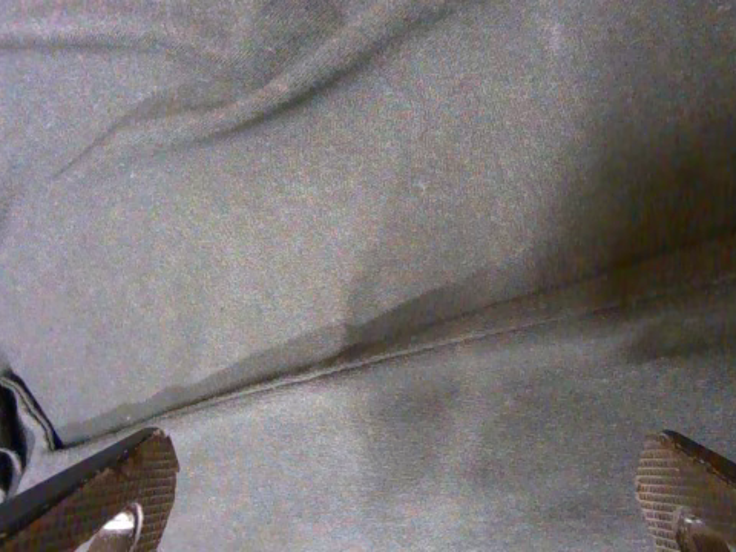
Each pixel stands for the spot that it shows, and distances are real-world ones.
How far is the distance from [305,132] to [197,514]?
18.3cm

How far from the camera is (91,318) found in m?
0.225

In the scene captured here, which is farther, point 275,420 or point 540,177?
point 275,420

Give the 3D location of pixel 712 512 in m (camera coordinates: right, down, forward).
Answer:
(0.052, 0.036, 0.070)

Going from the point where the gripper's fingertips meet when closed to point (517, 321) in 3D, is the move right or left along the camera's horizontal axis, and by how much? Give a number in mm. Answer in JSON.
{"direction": "right", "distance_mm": 32}

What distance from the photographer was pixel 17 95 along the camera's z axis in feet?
0.665

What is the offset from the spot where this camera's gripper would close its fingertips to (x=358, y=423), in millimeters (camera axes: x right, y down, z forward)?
(-10, 14, 71)

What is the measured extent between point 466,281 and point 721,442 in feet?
0.234

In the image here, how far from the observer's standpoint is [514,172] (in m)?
0.116

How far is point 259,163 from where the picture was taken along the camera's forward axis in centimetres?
15.4

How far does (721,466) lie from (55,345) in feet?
0.875

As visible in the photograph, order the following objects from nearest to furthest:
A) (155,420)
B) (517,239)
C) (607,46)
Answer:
1. (607,46)
2. (517,239)
3. (155,420)

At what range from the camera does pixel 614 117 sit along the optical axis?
0.335ft

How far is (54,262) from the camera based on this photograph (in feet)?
0.741

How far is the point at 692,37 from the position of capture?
0.091 m

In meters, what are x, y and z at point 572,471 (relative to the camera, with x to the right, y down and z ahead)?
(0.056, 0.053, 0.132)

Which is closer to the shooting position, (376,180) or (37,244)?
(376,180)

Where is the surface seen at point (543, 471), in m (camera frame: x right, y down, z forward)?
(0.049, 0.055, 0.136)

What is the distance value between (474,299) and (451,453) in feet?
0.168

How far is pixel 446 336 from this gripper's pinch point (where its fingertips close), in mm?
50

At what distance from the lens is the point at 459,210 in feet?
0.413

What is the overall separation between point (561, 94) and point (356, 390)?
0.105 meters

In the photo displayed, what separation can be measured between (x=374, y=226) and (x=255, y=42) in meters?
0.062

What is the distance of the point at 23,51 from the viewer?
0.633 feet

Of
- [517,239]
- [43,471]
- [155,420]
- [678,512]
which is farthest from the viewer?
[43,471]

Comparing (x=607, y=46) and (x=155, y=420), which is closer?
(x=607, y=46)

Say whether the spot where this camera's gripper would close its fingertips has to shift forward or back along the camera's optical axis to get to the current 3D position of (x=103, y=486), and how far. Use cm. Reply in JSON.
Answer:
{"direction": "back", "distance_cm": 1.8}
